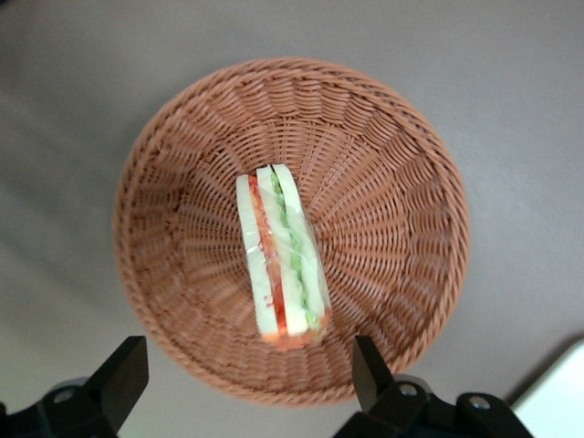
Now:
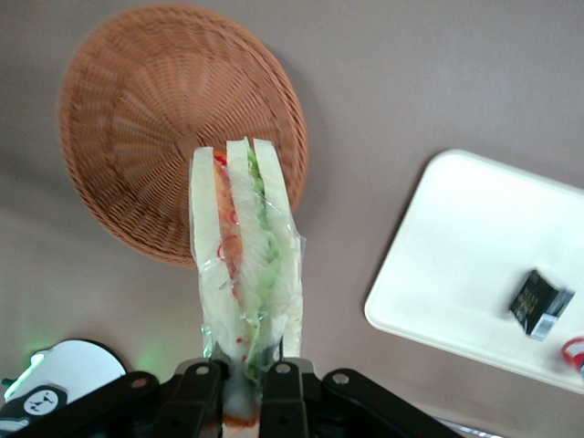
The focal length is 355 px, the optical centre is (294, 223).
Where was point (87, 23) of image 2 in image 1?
[207, 48]
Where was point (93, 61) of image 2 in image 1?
[210, 101]
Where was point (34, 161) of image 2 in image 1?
[60, 188]
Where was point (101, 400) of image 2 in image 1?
on the gripper
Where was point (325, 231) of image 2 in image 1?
hidden
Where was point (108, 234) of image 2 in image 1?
[124, 306]
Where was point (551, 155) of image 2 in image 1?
out of view
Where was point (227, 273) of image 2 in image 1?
moved
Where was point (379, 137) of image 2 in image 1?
[524, 293]
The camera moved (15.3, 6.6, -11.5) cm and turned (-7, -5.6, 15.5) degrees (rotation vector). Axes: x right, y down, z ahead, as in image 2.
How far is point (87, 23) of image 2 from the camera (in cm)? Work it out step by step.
In image 1: (207, 48)
Lens distortion: small
Without the rotation = (207, 48) rotated by (7, 5.6, -15.5) degrees = (187, 24)
Parallax in x = 187 - 87 = 100 px
Pixels from centre = 187 - 294 = -107 px
Depth = (focal length * move right - pixels from centre * move ahead) / parallax = (355 * 15.3 - (-107) * (-11.5)) / 100 = (5431.5 - 1230.5) / 100 = 4201 / 100 = 42.0 cm
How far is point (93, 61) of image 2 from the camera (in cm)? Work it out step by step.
In image 1: (210, 101)
Lens distortion: small
Without the rotation = (210, 101) rotated by (7, 5.6, -15.5) degrees = (207, 78)
Parallax in x = 207 - 93 = 114 px
Pixels from centre = 207 - 294 = -87 px
Depth = (focal length * move right - pixels from centre * move ahead) / parallax = (355 * 15.3 - (-87) * (-11.5)) / 114 = (5431.5 - 1000.5) / 114 = 4431 / 114 = 38.9 cm
